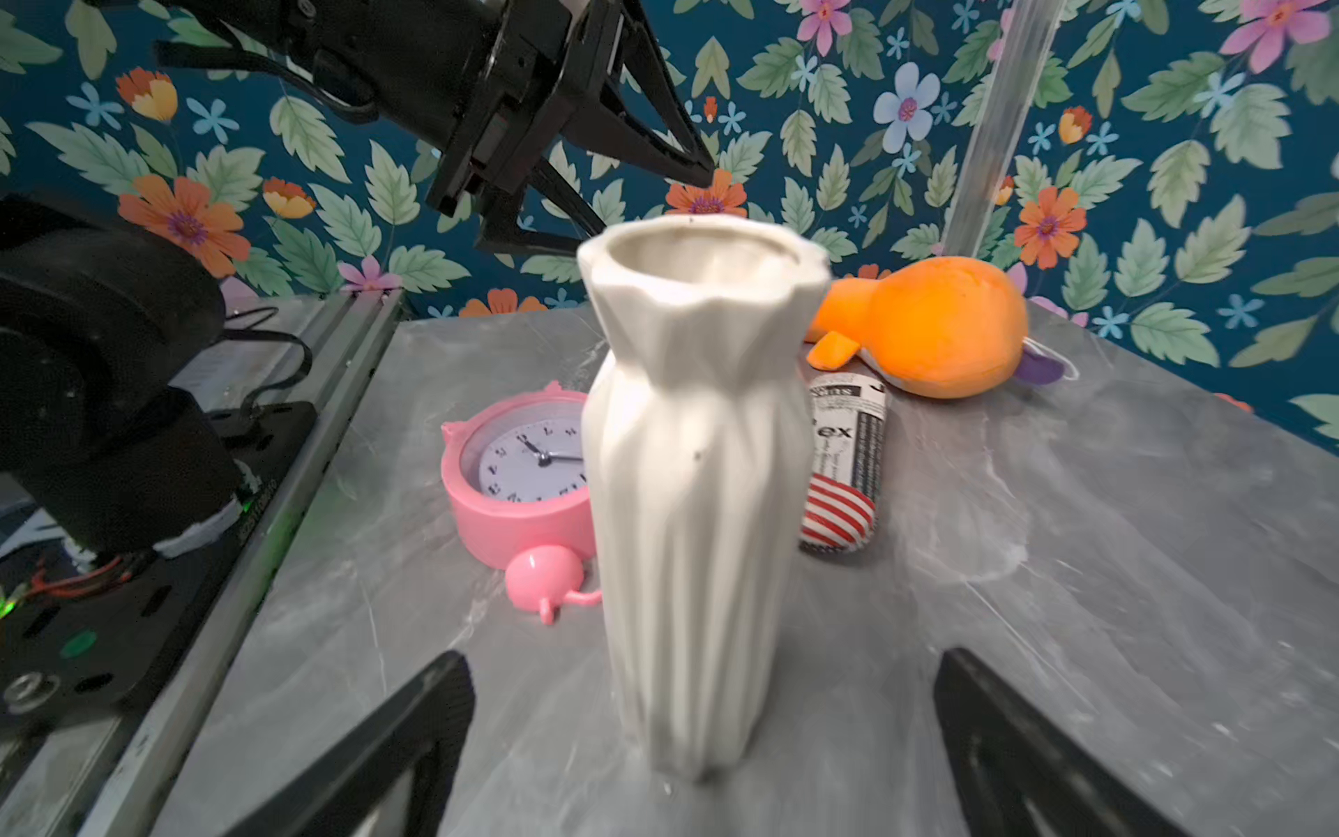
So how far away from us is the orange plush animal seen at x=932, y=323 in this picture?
33.3 centimetres
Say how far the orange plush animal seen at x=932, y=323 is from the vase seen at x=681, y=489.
29.7 centimetres
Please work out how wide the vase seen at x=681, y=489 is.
5.4 centimetres
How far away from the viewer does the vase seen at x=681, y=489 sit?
10.4 centimetres
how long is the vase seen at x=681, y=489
17.8 centimetres
